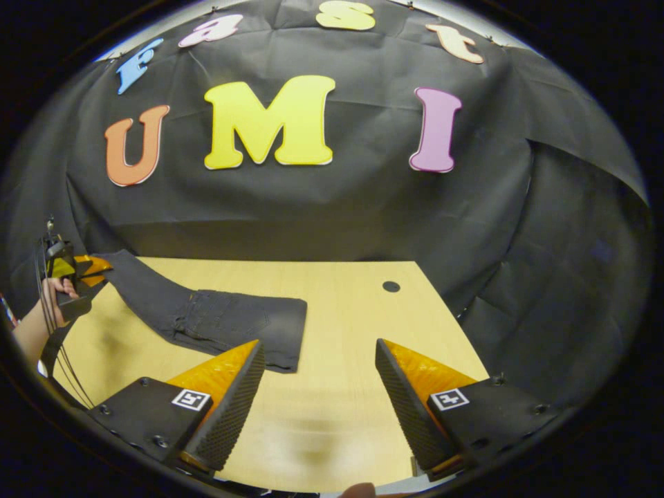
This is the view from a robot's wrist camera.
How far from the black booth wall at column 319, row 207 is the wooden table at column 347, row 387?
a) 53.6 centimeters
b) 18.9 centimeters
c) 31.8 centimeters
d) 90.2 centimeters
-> a
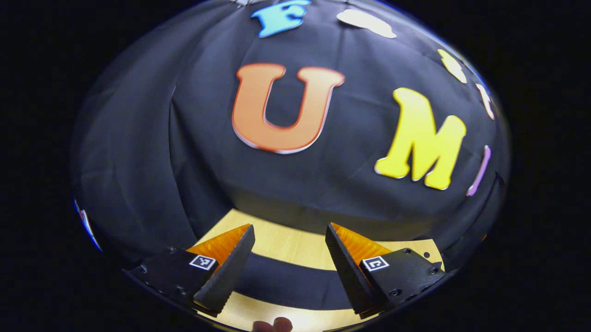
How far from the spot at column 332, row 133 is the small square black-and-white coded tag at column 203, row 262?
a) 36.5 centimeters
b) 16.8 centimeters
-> a
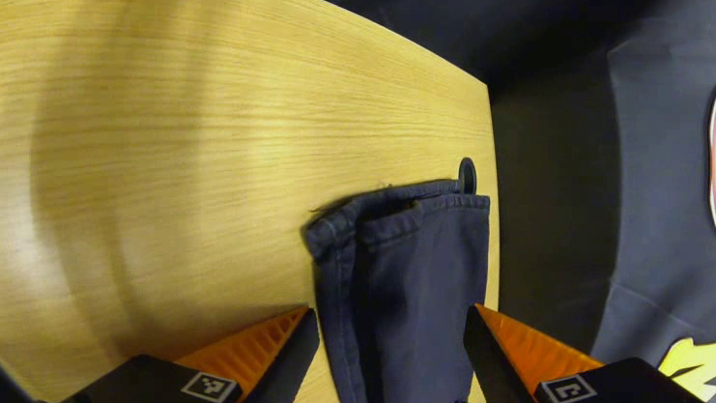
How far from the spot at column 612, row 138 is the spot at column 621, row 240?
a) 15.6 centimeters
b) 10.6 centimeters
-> a
